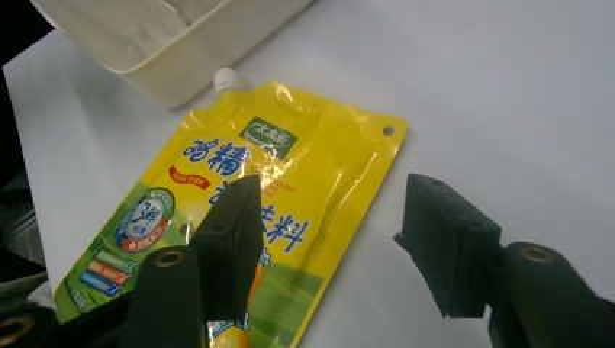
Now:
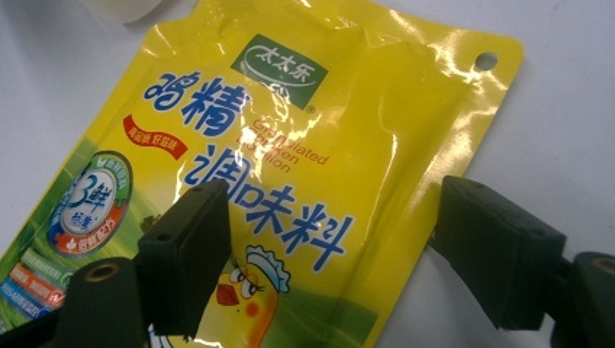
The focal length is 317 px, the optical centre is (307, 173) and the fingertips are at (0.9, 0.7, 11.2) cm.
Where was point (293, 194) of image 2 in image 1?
[274, 209]
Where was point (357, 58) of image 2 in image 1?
[315, 130]
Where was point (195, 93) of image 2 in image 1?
[216, 151]
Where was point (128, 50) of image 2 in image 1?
[170, 125]
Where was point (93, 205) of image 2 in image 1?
[148, 220]
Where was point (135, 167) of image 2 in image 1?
[176, 196]
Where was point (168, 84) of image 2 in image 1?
[199, 146]
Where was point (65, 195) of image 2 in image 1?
[127, 216]
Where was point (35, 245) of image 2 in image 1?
[106, 248]
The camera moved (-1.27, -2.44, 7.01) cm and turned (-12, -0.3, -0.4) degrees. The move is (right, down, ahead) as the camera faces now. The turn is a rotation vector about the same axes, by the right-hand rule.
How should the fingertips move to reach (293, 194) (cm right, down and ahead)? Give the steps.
Same point in image 1: (274, 209)
Lens distortion: small
Without the rotation = (274, 209) rotated by (12, 0.3, 0.4) degrees = (276, 142)
Parallax in y = 142 - 194 = -52 px
Pixels from centre = 142 - 173 = -31 px
Depth = (focal length · move down - pixels from centre · move ahead) / parallax = (317 · (-2.44) - (-31) · 7.01) / (-52) = (-773.48 - (-217.31)) / (-52) = -556.17 / (-52) = 10.7 cm
Right of the camera = (x - centre x) · depth / focal length = (293 - 307) · 10.7 / 317 = -0.5 cm
Down from the camera = (y - centre y) · depth / focal length = (194 - 173) · 10.7 / 317 = 0.7 cm
Offset = (right, down, depth) - fingertips = (-0.5, 0.7, 10.7) - (0.9, 0.7, 11.2) = (-1.4, 0.0, -0.5) cm
Between the fingers? yes
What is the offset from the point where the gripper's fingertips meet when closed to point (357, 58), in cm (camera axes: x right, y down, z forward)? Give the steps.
Same point in image 1: (315, 130)
Lens distortion: small
Without the rotation = (315, 130) rotated by (12, 0.3, 0.4) degrees = (318, 59)
Parallax in x = 318 - 357 = -39 px
Pixels from centre = 318 - 307 = 11 px
Depth = (focal length · move right - pixels from centre · move ahead) / parallax = (317 · (-1.27) - 11 · 7.01) / (-39) = (-402.59 - 77.11) / (-39) = -479.7 / (-39) = 12.3 cm
Right of the camera = (x - centre x) · depth / focal length = (357 - 307) · 12.3 / 317 = 1.9 cm
Down from the camera = (y - centre y) · depth / focal length = (58 - 173) · 12.3 / 317 = -4.5 cm
Offset = (right, down, depth) - fingertips = (1.9, -4.5, 12.3) - (0.9, 0.7, 11.2) = (1.0, -5.2, 1.1) cm
Between the fingers? no
